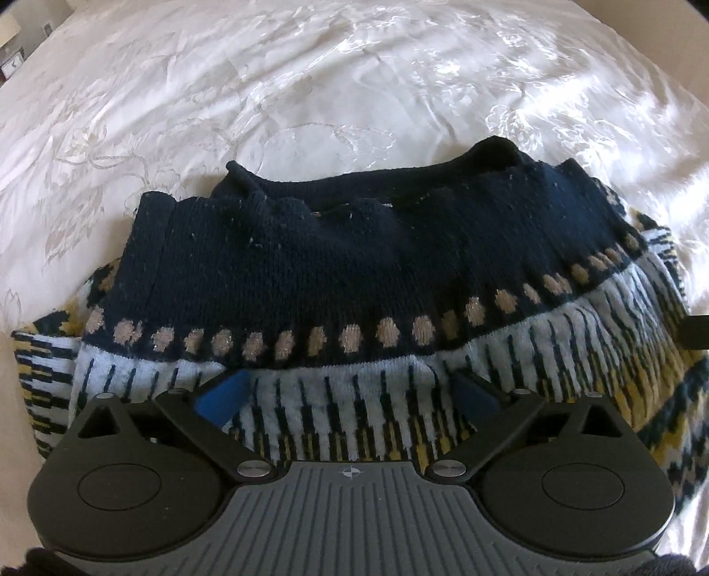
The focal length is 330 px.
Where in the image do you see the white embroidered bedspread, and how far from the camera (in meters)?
[309,79], 0.223 meters

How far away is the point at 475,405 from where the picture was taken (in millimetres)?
106

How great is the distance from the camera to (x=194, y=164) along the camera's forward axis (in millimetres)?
181

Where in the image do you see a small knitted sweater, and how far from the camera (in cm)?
(336, 283), 14.0 cm

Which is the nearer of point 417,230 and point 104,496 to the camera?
point 104,496

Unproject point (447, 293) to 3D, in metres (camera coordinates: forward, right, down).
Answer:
(0.140, 0.042, -0.002)

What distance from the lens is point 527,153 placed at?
200mm

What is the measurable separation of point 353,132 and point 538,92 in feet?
0.700

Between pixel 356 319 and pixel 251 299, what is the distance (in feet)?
0.145

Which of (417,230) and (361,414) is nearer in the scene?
(361,414)

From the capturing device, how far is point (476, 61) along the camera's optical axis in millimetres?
258

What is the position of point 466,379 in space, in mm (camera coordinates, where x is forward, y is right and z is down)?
(117, 44, 31)

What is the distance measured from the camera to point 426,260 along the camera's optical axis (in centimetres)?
14.7

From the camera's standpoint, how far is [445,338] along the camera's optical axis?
13.4 centimetres

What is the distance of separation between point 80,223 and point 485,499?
24.8 centimetres

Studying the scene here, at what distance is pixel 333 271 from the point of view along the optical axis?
142 mm

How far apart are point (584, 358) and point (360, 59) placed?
28.6 centimetres

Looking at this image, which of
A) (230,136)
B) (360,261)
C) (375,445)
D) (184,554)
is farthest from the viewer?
(230,136)

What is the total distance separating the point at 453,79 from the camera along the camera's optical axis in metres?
0.235
